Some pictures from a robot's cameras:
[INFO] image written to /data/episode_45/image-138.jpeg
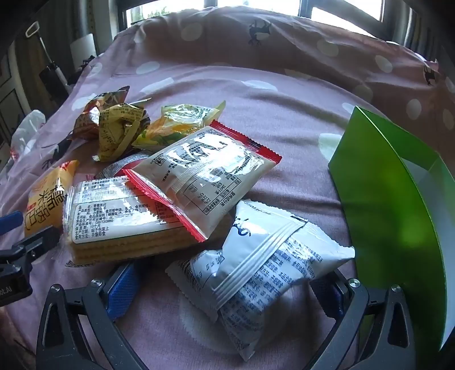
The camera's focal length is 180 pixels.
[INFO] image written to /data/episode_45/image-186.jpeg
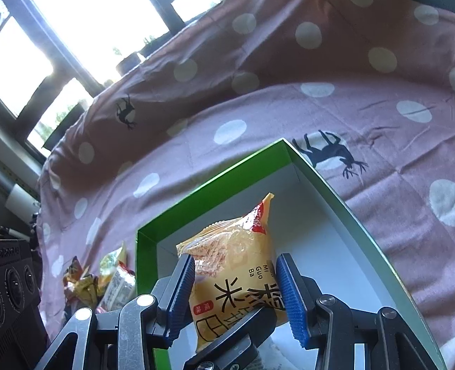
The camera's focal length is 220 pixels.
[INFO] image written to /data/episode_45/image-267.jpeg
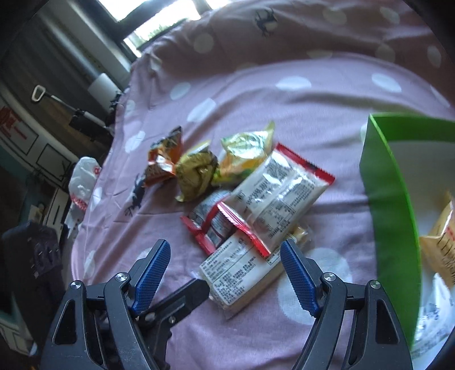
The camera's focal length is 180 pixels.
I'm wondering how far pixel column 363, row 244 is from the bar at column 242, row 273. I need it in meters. 0.114m
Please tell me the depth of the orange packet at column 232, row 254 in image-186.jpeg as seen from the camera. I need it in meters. 0.113m
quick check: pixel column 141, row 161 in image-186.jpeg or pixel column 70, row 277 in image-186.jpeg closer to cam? pixel column 70, row 277 in image-186.jpeg
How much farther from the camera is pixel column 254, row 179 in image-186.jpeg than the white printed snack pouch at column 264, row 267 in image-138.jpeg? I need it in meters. 0.170m
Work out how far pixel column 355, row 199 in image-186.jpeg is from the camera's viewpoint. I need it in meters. 0.211m
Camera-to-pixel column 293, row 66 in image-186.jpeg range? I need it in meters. 0.430m
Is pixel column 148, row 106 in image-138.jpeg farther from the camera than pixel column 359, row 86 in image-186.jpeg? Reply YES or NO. NO
